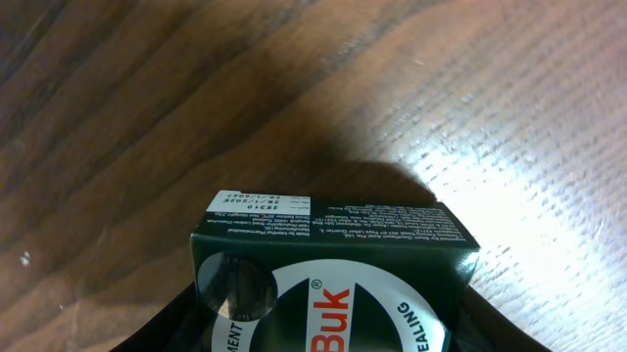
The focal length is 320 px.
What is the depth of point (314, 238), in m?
0.070
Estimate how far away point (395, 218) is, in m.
0.081
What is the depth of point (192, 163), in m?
0.086
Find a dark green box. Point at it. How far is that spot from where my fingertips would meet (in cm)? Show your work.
Where the fingertips would meet: at (312, 288), depth ≈ 9.5 cm
Dark green box: at (329, 277), depth ≈ 7.0 cm
Ahead = object depth − fingertip depth = 7.0 − 9.5 = -2.5 cm
Right of the fingertips ≈ 0.4 cm
Down from the fingertips ≈ -1.1 cm
Straight-line distance = √(ahead² + right² + down²) = √((-2.5)² + 0.4² + (-1.1)²) = 2.8 cm
